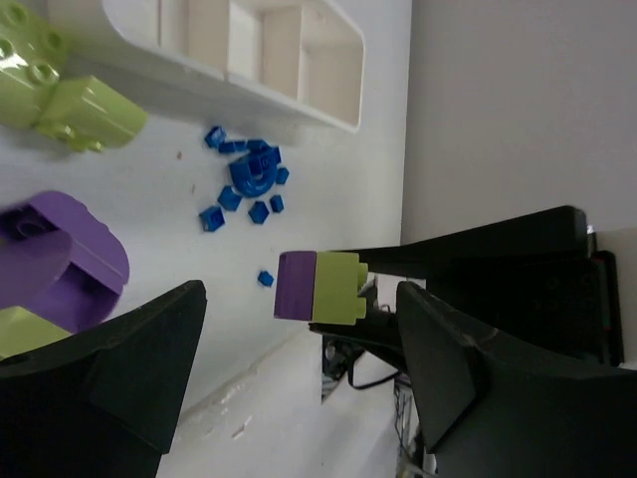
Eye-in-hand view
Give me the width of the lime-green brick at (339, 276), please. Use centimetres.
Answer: 2.0
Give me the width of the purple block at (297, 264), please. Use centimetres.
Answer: 1.7
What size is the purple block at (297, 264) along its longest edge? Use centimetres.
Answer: 3.1
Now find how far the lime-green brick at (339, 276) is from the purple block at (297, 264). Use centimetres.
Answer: 2.0
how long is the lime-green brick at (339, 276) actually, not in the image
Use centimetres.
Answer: 3.2
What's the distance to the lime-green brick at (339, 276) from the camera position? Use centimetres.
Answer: 17.6
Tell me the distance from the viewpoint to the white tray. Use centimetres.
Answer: 32.7
